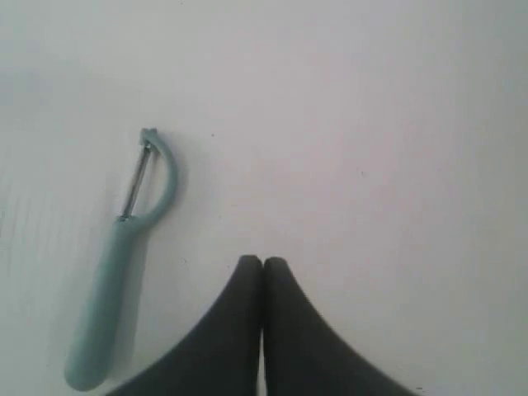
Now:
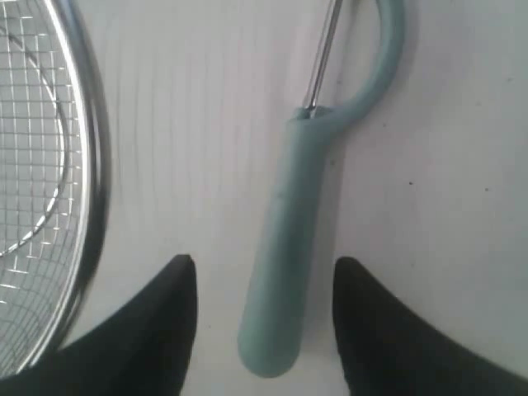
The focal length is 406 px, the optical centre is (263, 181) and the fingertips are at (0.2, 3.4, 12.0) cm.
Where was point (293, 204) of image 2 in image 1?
[110, 270]
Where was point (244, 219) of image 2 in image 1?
[79, 282]
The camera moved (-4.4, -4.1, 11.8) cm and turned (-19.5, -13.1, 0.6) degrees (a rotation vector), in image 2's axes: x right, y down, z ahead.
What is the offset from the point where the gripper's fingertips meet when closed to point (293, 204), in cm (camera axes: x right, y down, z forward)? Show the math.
Match in image 1: (110, 270)
Lens distortion: small
Corrected for the turn = (110, 270) rotated by (19.5, 13.1, -0.6) degrees = (212, 130)
Disparity in x = 212 - 293 = -81 px
Pixels from centre = 212 - 263 = -51 px
Depth = (focal length * move right - pixels from centre * move ahead) / disparity = (406 * (-4.4) - (-51) * 11.8) / (-81) = (-1786.4 - (-601.8)) / (-81) = -1184.6 / (-81) = 14.6 cm
Right of the camera = (x - centre x) * depth / focal length = (293 - 263) * 14.6 / 406 = 1.1 cm
Down from the camera = (y - centre y) * depth / focal length = (204 - 181) * 14.6 / 406 = 0.8 cm
Offset = (right, down, depth) - fingertips = (1.1, 0.8, 14.6) - (0.2, 3.4, 12.0) = (0.9, -2.6, 2.6) cm
Between the fingers? no
